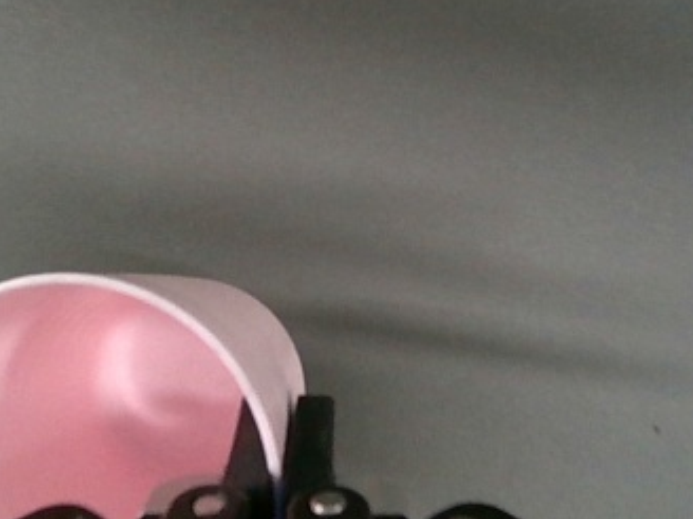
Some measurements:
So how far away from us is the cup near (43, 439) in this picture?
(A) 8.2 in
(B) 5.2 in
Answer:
(A) 8.2 in
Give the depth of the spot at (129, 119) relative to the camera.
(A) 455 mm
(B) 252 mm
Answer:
(B) 252 mm
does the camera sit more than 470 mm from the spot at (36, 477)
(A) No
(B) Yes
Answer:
(A) No
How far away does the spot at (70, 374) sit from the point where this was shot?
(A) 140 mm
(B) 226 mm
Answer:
(B) 226 mm
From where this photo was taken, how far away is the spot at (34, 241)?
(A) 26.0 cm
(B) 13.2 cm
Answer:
(A) 26.0 cm
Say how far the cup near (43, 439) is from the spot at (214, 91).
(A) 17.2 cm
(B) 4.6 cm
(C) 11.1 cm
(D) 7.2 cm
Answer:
(C) 11.1 cm
